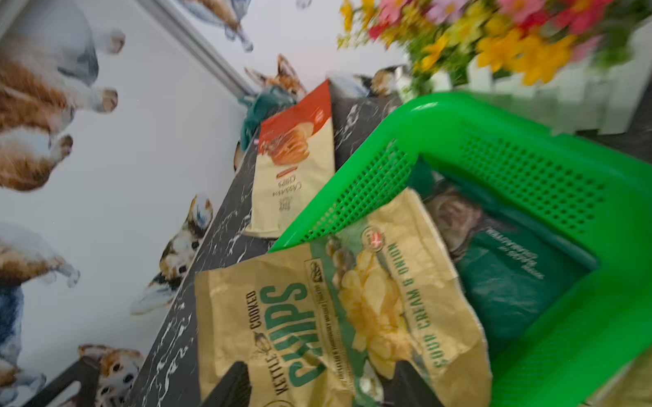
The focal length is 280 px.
- Which is at less depth: the dark green bag located at (515, 278) or the green basket located at (642, 241)?
- Should be the green basket.
- Which is at less depth: the surface at (526, 303) or the surface at (315, 22)?
- Should be the surface at (526, 303).
- Which is at less depth: the surface at (377, 358) or the surface at (478, 362)?
- Should be the surface at (478, 362).
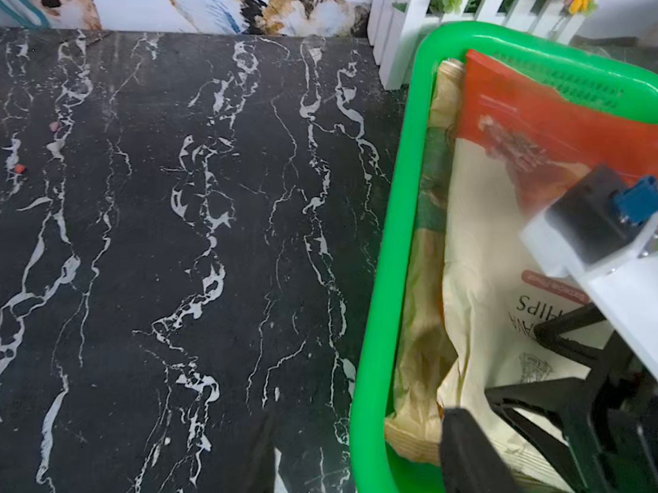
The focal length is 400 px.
- Which is at less depth: the surface at (384, 348) or the surface at (139, 387)?
- Should be the surface at (384, 348).
- Which is at less depth: the cream-and-rust bag located at (481, 236) or the surface at (367, 398)?
- Should be the surface at (367, 398).
- Which is at less depth: the surface at (433, 410) or the surface at (210, 290)?
- Should be the surface at (433, 410).
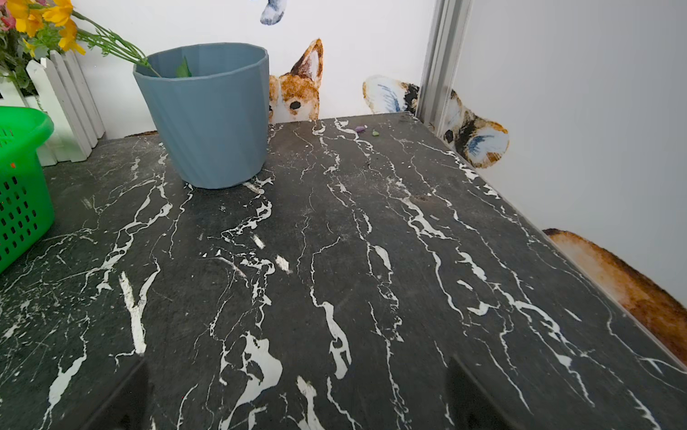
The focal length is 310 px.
- Which is at less depth: the surface at (527, 58) or the blue-grey pot located at (210, 122)?
- Should be the blue-grey pot located at (210, 122).
- Which is at less depth: the surface at (659, 309) or the surface at (358, 165)?
- Should be the surface at (659, 309).
- Which is at less depth: the surface at (173, 125) or the surface at (367, 319)?
- Should be the surface at (367, 319).
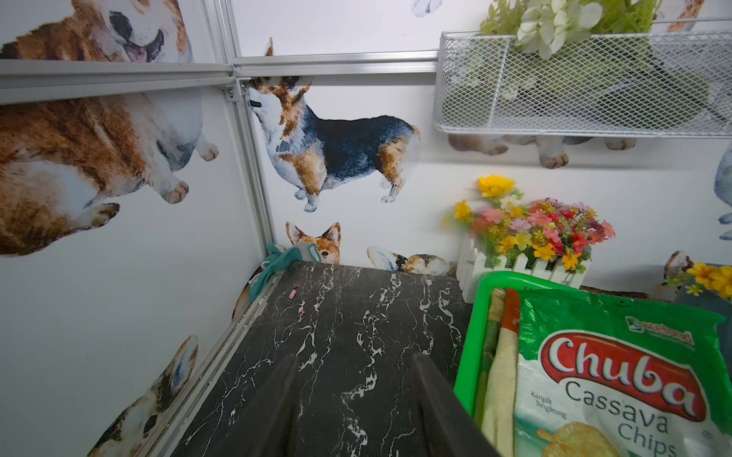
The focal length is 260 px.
- Which is at less depth: the basket located at (471, 355) or the surface at (195, 146)?
- Should be the basket located at (471, 355).
- Which is at less depth: the surface at (439, 167) or the surface at (534, 32)?
- Should be the surface at (534, 32).
- Which is at less depth: the surface at (287, 426) or the surface at (392, 135)?
- Should be the surface at (287, 426).
